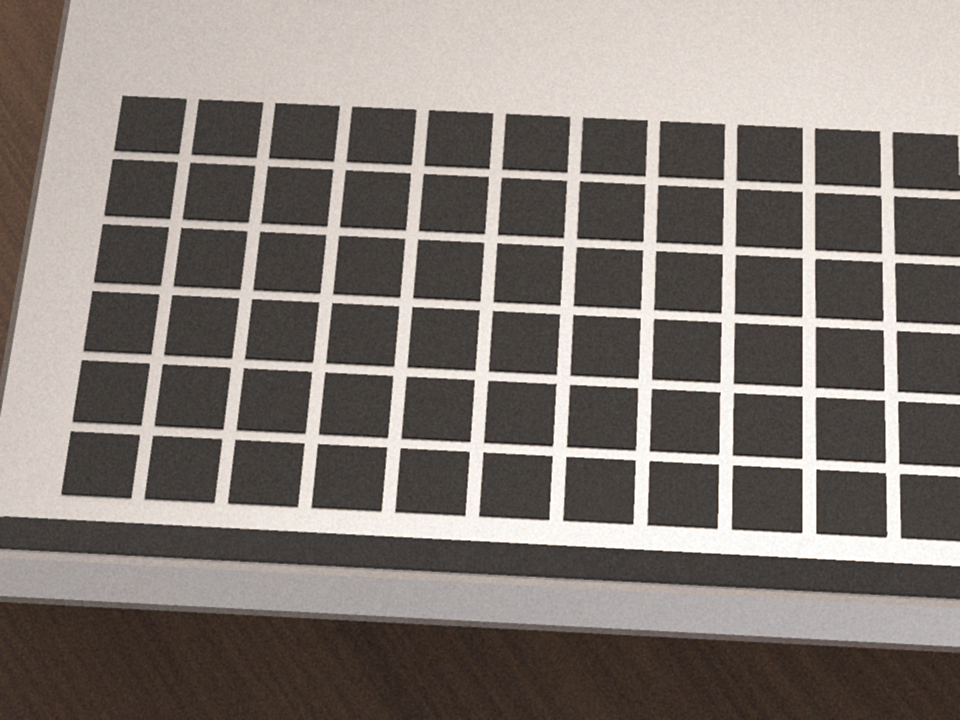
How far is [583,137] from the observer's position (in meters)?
0.672

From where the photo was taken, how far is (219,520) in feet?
2.034

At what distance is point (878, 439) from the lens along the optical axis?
0.629 m

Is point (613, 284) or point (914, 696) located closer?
point (914, 696)

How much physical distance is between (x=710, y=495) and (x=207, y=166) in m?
0.149

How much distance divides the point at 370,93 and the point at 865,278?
5.15 inches

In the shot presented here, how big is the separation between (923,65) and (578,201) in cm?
9.6

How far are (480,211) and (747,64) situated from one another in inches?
3.15

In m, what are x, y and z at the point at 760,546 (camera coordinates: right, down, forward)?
(0.063, 0.042, 0.616)

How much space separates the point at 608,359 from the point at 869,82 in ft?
0.343

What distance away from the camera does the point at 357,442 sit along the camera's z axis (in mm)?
630

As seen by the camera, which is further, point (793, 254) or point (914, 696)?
point (793, 254)

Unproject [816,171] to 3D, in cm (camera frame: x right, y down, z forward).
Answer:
(8.2, -4.6, 66.7)

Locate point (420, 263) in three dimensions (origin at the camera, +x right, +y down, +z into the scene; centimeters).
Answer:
(-1.4, -2.3, 65.4)

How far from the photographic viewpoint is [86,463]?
2.055ft

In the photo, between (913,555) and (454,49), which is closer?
(913,555)

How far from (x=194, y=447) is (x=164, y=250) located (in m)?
0.055

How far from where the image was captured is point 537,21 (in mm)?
691

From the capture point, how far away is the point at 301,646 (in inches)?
24.30

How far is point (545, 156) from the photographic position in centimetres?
66.9

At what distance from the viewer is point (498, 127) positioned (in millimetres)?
675
